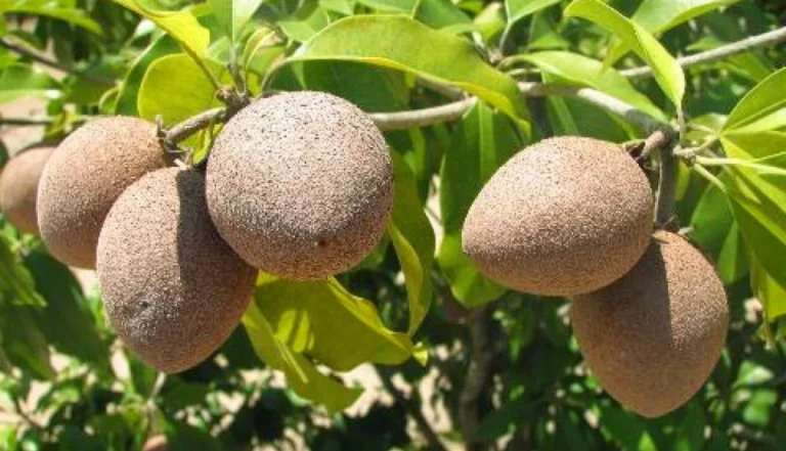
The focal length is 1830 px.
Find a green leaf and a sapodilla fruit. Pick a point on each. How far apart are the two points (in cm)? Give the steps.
Green leaf: pixel (415, 56), depth ~ 70.0 cm
Sapodilla fruit: pixel (171, 272), depth ~ 64.5 cm
Gap in the image plane ~ 11.9 cm
Depth gap = 70.0 - 64.5 = 5.5 cm
Straight-line distance = sqrt(gap in the image plane**2 + depth gap**2) = sqrt(11.9**2 + 5.5**2) = 13.1 cm
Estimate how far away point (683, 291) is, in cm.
70.6
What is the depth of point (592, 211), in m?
0.67
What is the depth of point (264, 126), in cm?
62.2
